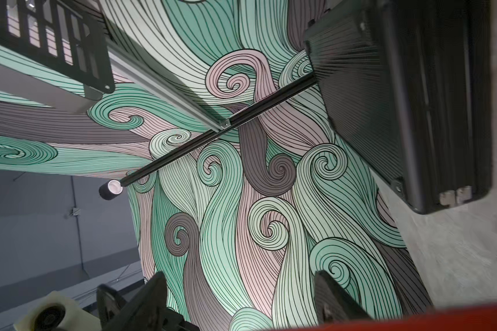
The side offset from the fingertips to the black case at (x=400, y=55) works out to twelve centimetres right.
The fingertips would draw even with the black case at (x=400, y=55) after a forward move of eleven centimetres.
